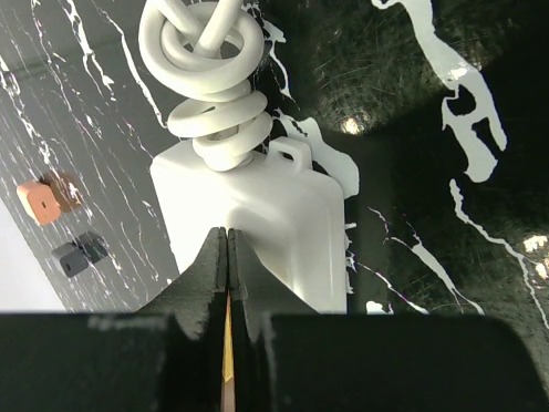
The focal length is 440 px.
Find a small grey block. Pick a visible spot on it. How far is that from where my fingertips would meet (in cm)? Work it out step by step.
Where the fingertips would meet: pixel (228, 238), depth ≈ 14.9 cm
Small grey block: pixel (68, 255), depth ≈ 49.1 cm
Ahead = object depth − fingertip depth = 49.1 − 14.9 = 34.2 cm
Right of the fingertips ≈ -18.6 cm
Down from the fingertips ≈ 6.4 cm
Distance = √(ahead² + right² + down²) = √(34.2² + (-18.6)² + 6.4²) = 39.5 cm
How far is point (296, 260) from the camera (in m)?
0.131
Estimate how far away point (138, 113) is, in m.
0.234
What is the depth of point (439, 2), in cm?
9.7
